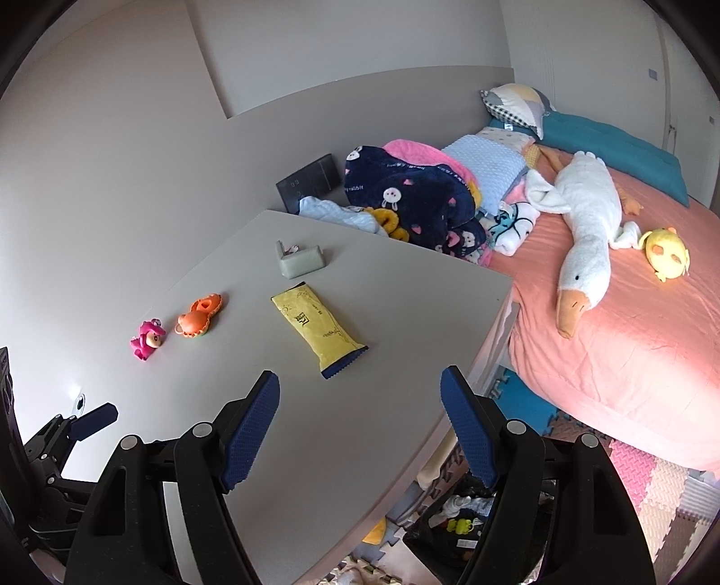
### how far away is the plush goose at x=581, y=225 from the camera in this shot
57.5 centimetres

### Depth-wise, pixel x=537, y=134 or pixel x=272, y=320: which comes first?
pixel x=272, y=320

### From where the camera stands, is pixel x=159, y=171 or pixel x=456, y=297 closer?
pixel x=456, y=297

### From the camera's point of view, which is nearer: pixel x=382, y=86 or pixel x=467, y=101?
pixel x=382, y=86

### distance camera pixel x=252, y=290
36.5 centimetres

